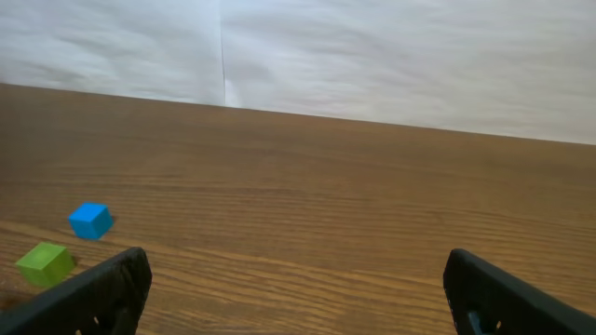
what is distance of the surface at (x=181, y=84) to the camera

63.9 centimeters

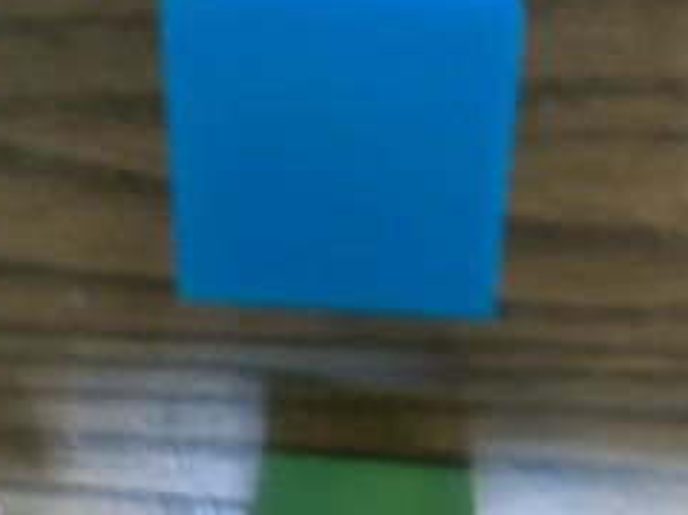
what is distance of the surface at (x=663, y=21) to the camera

9.3 centimeters

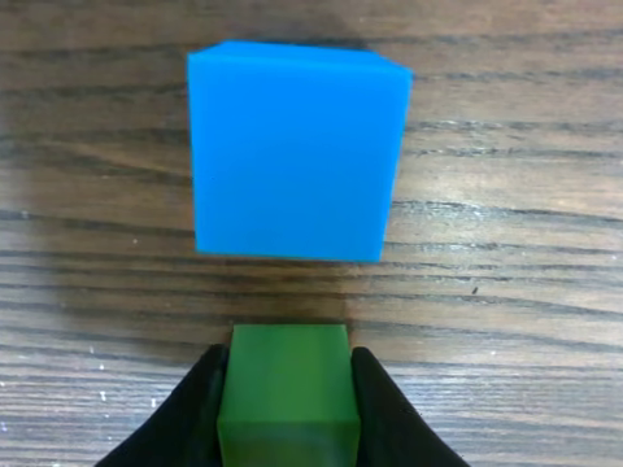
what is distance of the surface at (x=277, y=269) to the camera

9.1 centimeters

